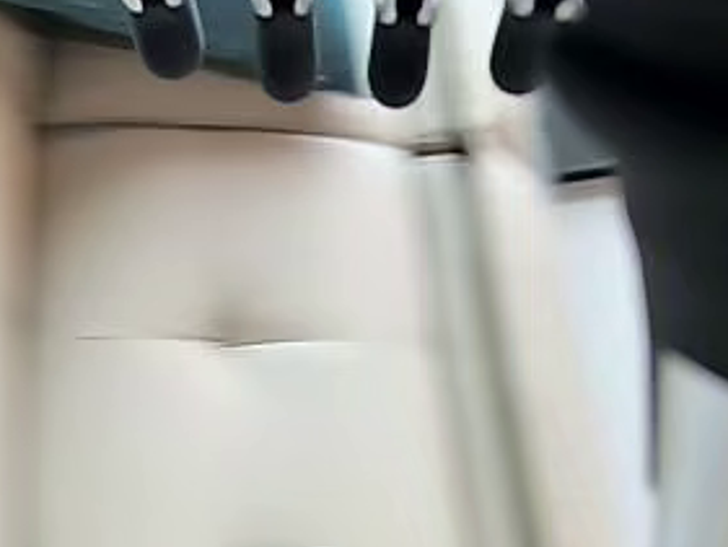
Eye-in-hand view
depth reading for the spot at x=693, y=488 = 7.4 centimeters
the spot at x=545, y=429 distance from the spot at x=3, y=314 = 43.5 centimeters
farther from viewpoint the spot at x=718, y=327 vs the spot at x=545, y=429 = the spot at x=545, y=429
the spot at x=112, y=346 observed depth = 61.9 centimeters
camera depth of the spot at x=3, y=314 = 57.3 centimeters
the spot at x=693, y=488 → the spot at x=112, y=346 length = 58.8 centimeters
